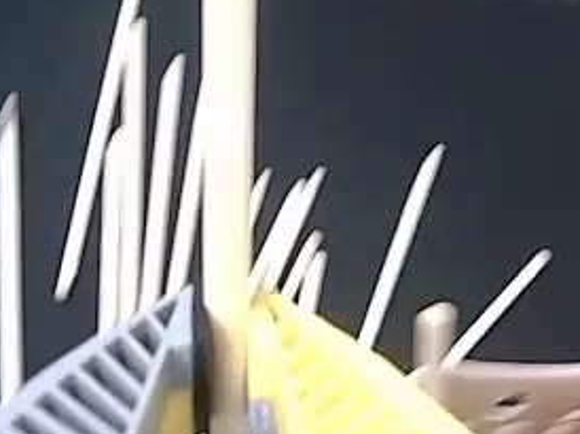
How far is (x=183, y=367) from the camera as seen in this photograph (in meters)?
0.119

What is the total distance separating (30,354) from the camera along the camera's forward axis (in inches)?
15.55

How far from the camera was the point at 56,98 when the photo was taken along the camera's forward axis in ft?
1.468

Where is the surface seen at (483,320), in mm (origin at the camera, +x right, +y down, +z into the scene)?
(84, 45, 427)

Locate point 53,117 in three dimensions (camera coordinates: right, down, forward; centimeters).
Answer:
(-11.0, -4.6, 44.3)

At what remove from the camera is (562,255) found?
1.467ft

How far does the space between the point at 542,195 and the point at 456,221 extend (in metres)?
0.046

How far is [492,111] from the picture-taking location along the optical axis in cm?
47.6

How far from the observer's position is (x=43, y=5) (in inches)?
18.44

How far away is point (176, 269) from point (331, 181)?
0.084 meters

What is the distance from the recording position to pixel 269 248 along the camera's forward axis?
0.429m

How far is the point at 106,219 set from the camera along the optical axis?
42.4 cm

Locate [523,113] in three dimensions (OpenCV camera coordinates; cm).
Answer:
(11.6, -5.1, 47.8)

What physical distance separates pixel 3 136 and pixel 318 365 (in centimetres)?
35.1

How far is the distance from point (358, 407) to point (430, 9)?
416 millimetres

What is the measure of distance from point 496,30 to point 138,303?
23.4 centimetres

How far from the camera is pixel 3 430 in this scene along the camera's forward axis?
99 mm

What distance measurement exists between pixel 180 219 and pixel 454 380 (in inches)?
8.03
